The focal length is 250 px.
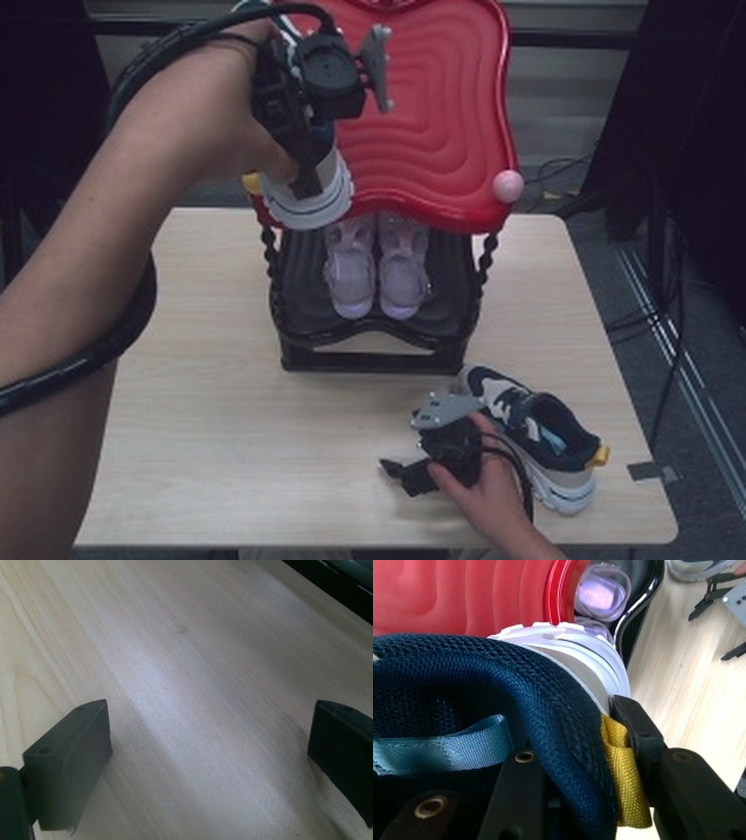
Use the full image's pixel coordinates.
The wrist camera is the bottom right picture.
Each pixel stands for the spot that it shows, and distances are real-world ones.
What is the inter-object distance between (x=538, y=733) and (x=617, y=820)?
33mm

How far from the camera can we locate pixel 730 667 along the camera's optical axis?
0.403 metres

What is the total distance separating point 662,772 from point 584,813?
0.081 ft

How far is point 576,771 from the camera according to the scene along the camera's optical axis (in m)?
0.069

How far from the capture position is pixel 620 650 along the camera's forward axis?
36.7 cm

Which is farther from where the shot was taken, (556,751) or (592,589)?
(592,589)

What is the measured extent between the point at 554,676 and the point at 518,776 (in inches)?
1.29

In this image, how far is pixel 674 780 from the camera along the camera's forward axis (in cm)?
6.3

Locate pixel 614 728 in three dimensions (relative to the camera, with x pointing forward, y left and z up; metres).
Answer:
(0.087, -0.019, -0.010)

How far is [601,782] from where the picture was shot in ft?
0.230

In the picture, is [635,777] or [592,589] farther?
[592,589]

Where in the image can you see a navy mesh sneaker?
[463, 690]

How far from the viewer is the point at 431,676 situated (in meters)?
0.082

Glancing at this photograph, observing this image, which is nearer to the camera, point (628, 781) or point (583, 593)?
point (628, 781)

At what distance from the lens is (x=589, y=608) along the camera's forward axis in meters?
0.345

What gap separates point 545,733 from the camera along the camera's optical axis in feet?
0.240

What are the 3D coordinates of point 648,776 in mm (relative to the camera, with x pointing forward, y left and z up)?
(78, -28, -24)

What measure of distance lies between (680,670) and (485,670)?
42.3 cm
